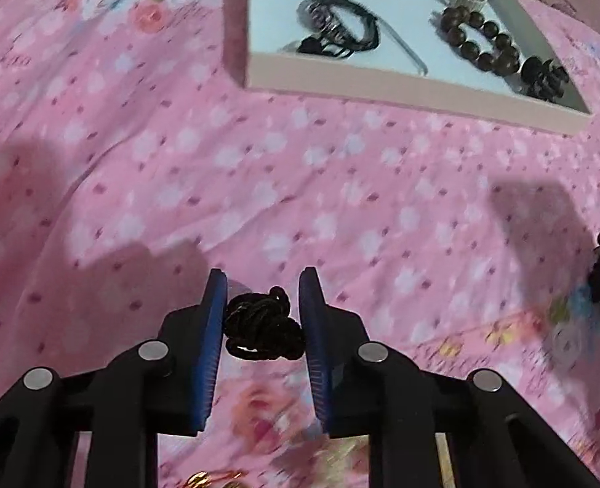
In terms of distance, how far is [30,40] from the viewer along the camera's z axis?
206 mm

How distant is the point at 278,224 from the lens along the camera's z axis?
8.08 inches

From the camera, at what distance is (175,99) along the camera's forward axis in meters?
0.208

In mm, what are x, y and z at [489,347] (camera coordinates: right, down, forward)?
(113, 65, 202)

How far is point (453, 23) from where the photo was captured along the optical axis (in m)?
0.303

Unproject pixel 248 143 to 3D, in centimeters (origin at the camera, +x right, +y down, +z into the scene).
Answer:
(-3.0, -6.0, 22.2)

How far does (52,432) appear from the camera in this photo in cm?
5.3

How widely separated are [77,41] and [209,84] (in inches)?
3.95

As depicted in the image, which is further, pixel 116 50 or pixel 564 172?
pixel 564 172

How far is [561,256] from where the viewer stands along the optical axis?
241 millimetres

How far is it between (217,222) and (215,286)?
94 millimetres

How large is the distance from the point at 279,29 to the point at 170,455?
0.296m

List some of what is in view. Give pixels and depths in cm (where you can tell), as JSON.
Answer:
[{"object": "knotted black cord", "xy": [262, 326]}, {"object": "wooden bead bracelet", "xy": [484, 35]}, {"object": "white tray", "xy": [385, 90], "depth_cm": 24.5}]

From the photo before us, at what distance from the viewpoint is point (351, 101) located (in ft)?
0.833

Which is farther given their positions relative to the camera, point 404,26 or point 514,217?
point 404,26

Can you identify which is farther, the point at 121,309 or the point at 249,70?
the point at 249,70

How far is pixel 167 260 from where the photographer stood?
18.4 centimetres

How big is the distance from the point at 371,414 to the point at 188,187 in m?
0.164
